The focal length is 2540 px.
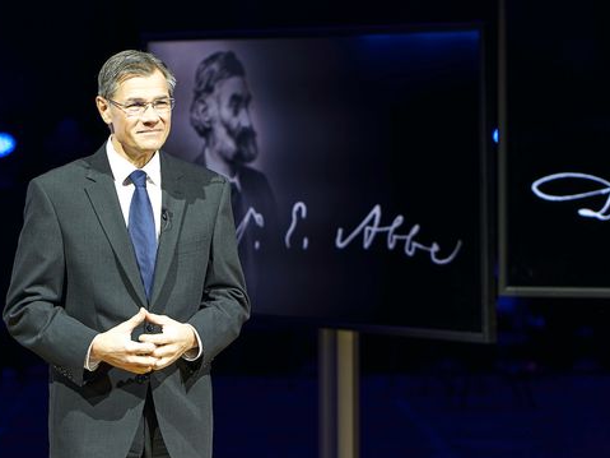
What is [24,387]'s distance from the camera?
57.8 ft

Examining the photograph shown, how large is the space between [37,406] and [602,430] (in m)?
3.84

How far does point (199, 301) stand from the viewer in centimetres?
436

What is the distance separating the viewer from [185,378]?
14.1ft

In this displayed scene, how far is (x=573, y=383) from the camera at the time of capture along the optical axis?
18017 mm

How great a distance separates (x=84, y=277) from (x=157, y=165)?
0.30 metres

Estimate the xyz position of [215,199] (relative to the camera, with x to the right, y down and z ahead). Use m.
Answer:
(-0.16, -0.05, 4.43)

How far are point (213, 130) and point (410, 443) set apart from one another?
23.0ft

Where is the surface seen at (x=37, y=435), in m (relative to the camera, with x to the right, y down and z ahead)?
(-1.51, 1.17, 14.41)

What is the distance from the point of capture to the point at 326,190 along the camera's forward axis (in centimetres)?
668

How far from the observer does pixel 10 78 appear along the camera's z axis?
17.1m

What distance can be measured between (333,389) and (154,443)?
8.80 ft

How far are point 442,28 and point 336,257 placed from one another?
0.73m

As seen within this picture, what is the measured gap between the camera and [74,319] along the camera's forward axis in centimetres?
415

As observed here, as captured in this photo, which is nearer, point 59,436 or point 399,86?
point 59,436

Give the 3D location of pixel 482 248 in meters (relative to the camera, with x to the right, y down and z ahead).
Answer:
(0.43, 0.05, 6.15)

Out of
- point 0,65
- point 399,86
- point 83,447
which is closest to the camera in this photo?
point 83,447

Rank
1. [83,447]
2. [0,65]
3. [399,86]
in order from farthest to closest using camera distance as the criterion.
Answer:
[0,65]
[399,86]
[83,447]

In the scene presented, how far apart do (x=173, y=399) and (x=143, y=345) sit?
22cm

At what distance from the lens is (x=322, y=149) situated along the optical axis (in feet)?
21.9

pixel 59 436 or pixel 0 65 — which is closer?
pixel 59 436

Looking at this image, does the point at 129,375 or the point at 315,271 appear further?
the point at 315,271

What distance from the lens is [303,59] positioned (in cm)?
670
